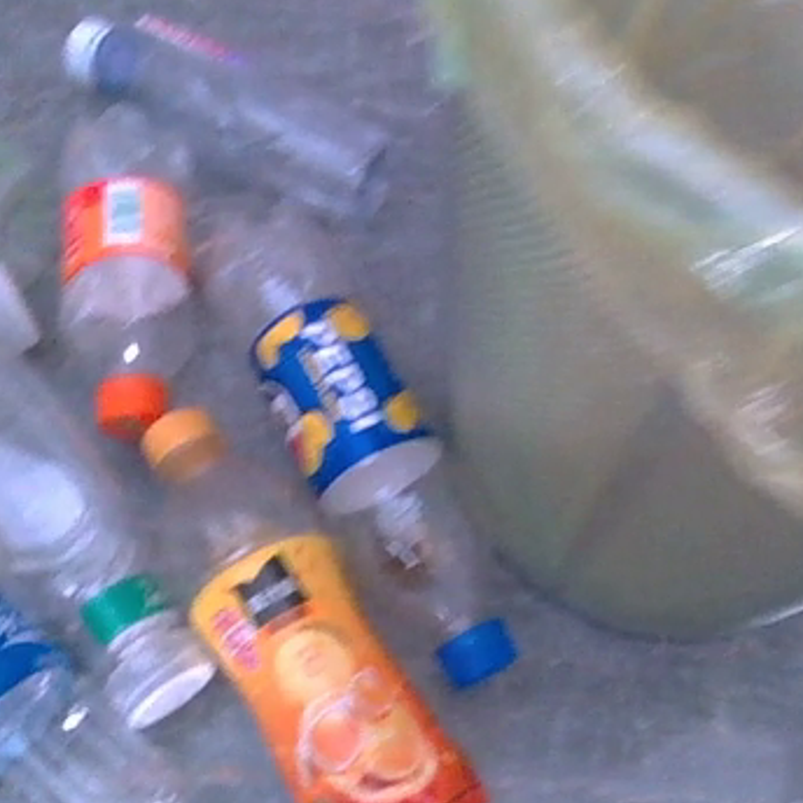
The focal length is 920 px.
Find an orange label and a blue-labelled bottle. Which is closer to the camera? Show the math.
Orange label: at (381, 783), depth ≈ 31.4 cm
Blue-labelled bottle: at (369, 456), depth ≈ 37.0 cm
Depths: 31.4 < 37.0
Closer to the camera: orange label
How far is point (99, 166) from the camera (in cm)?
42.1
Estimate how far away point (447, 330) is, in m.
0.460
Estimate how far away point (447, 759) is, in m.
0.327
